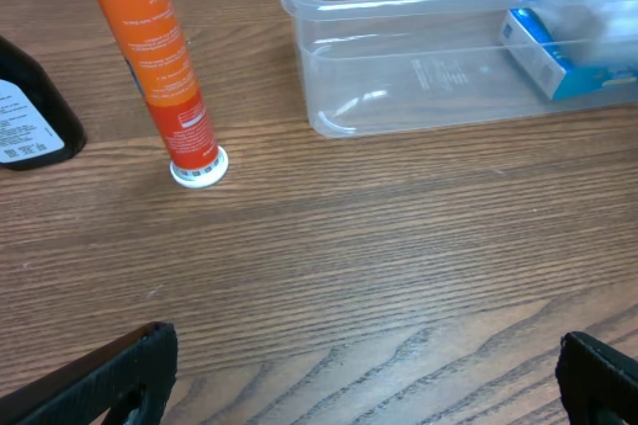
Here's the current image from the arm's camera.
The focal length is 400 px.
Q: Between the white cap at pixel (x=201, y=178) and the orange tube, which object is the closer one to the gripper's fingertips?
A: The orange tube
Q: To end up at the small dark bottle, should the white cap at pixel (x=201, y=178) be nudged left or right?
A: Left
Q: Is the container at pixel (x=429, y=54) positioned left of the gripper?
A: Nope
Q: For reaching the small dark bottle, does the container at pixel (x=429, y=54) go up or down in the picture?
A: Down
